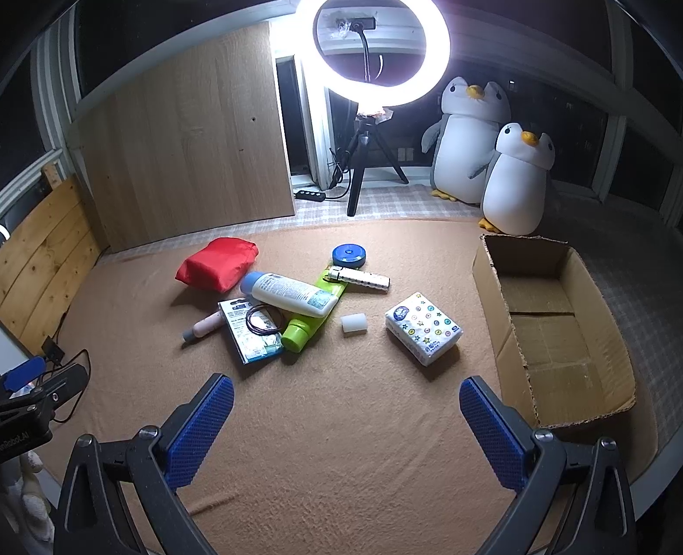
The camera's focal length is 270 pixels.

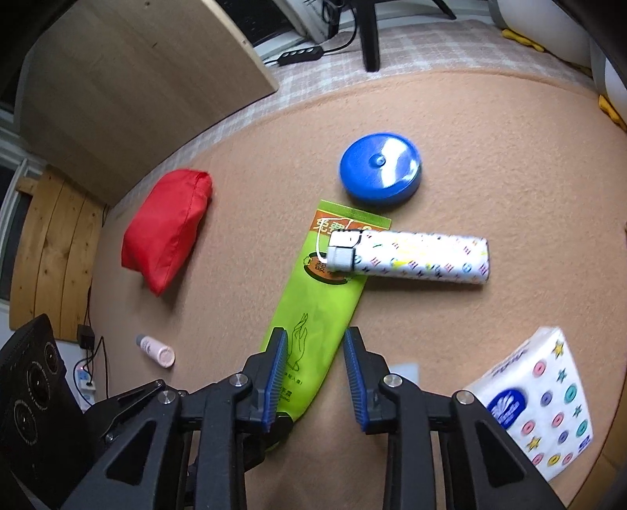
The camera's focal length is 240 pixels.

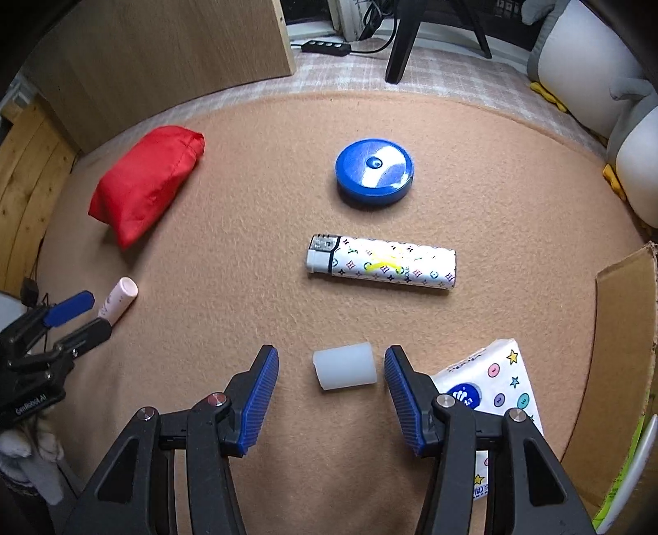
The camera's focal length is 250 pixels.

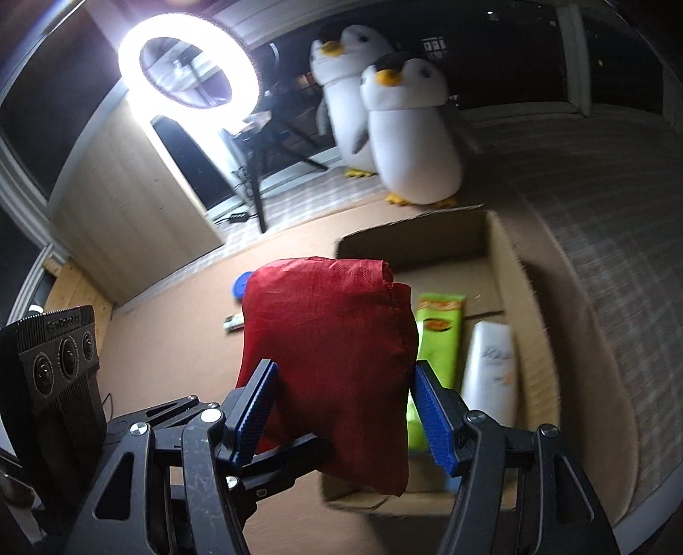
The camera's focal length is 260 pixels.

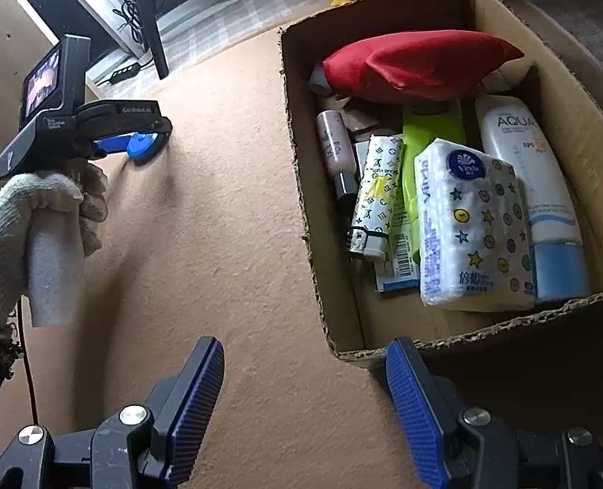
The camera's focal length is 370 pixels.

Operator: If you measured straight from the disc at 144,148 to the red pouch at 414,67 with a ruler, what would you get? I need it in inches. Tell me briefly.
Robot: Roughly 11.4 inches in a straight line.
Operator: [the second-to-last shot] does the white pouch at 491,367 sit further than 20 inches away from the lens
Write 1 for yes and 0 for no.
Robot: 0
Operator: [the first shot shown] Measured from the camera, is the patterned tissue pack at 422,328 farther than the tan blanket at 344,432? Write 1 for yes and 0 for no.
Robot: 1
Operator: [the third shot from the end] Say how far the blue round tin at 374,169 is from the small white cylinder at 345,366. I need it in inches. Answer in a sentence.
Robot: The distance is about 4.5 inches.
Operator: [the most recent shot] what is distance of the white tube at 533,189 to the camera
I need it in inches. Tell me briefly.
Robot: Around 6.5 inches.
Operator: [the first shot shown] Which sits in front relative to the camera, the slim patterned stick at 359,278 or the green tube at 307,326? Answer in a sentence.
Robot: The green tube is nearer.
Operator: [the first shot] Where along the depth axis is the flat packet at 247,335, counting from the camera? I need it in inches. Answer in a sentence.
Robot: It's about 11.9 inches away.
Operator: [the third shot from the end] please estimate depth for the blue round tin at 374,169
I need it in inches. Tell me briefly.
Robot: Maybe 5.6 inches.
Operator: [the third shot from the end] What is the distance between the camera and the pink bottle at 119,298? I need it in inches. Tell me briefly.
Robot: About 6.2 inches.
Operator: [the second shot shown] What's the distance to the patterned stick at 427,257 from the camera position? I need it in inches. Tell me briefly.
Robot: Around 4.1 inches.
